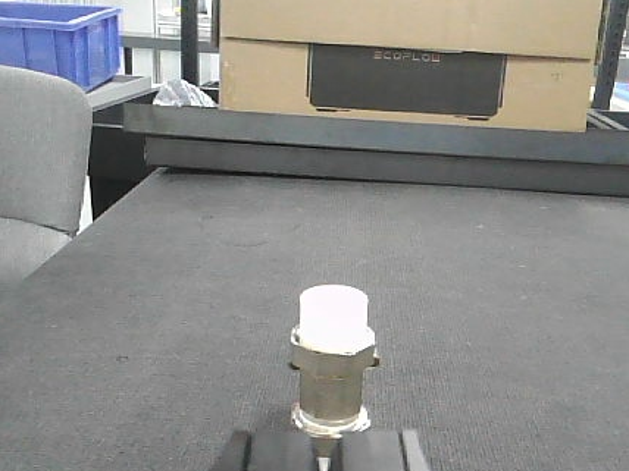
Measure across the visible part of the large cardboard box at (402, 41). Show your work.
Physical size ≈ 44.9 cm
Endpoints: (222, 41), (595, 41)
Size in the image = 595 − 222 = 373 px
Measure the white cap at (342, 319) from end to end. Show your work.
Physical size ≈ 3.0 cm
Endpoints: (300, 319), (366, 319)
Size in the image = 366 − 300 = 66 px
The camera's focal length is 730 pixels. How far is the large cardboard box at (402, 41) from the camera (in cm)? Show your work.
Distance = focal length × physical size / size in the image = 730 × 44.9 / 373 = 87.9 cm
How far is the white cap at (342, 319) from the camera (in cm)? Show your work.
Distance = focal length × physical size / size in the image = 730 × 3.0 / 66 = 33.2 cm
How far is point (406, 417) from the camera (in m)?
0.414
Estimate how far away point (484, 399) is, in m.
0.435
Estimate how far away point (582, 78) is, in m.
0.887
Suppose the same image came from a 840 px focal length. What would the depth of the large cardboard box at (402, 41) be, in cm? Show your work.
Distance = focal length × physical size / size in the image = 840 × 44.9 / 373 = 101.1 cm
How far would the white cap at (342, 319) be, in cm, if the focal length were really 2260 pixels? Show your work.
Distance = focal length × physical size / size in the image = 2260 × 3.0 / 66 = 102.7 cm
